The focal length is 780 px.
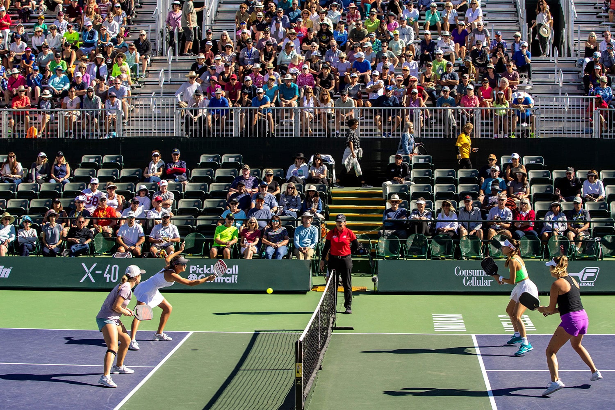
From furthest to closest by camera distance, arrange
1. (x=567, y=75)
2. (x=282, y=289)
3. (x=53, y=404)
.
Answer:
(x=567, y=75), (x=282, y=289), (x=53, y=404)

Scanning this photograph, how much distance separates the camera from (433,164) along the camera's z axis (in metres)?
22.1

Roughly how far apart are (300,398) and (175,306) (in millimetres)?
7228

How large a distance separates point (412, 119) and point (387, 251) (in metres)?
5.66

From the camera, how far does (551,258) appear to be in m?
17.2

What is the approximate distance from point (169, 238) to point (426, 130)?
8236mm

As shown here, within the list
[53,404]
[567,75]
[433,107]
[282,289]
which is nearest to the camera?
[53,404]

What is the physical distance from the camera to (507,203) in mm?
18547

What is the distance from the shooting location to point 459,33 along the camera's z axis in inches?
983

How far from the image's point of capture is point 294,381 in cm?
948

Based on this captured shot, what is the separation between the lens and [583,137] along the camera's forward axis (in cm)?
2195

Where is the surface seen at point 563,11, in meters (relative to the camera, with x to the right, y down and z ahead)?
(9.01, -6.81, 27.58)

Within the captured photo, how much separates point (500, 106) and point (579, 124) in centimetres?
239

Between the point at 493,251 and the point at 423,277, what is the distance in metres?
1.87

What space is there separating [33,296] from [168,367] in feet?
22.6

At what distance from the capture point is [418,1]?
1069 inches

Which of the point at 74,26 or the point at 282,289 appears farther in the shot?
the point at 74,26

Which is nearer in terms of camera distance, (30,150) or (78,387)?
(78,387)

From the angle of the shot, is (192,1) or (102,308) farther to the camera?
(192,1)

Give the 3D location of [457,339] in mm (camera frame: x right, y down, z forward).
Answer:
(2409, 2165, 12617)

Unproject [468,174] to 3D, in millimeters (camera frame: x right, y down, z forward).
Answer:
(4225, -802, 20609)

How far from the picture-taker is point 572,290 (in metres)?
9.89

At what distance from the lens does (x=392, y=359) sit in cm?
1138
